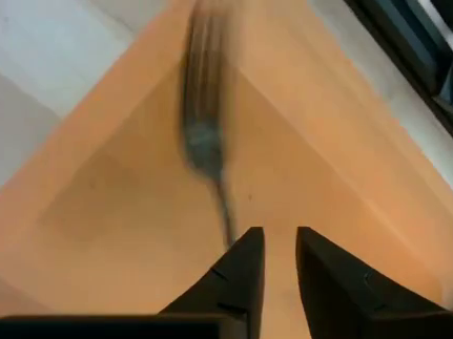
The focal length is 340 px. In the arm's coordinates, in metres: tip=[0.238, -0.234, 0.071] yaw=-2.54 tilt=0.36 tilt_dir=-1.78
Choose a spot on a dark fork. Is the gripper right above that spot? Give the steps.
Dark fork: at (204, 59)
Spot straight below the gripper: (238, 206)
Gap right in the picture ≈ -0.016 m
Gap up in the picture ≈ 0.073 m
Picture right, in the arm's axes = (cos(yaw), sin(yaw)) = (cos(-2.54), sin(-2.54)) = (-0.824, -0.566)
Picture up, in the arm's axes = (-sin(yaw), cos(yaw)) = (0.566, -0.824)
Move = gap right × picture right + gap up × picture up = -0.016 × (-0.824, -0.566) + 0.073 × (0.566, -0.824) = (0.055, -0.051) m
New position = tip + move = (0.238, -0.234) + (0.055, -0.051) = (0.293, -0.285) m
Length of the move = √(0.055² + (-0.051)²) = 0.075 m
Lined up (within 0.02 m)? 0.075 ≥ 0.02, so no
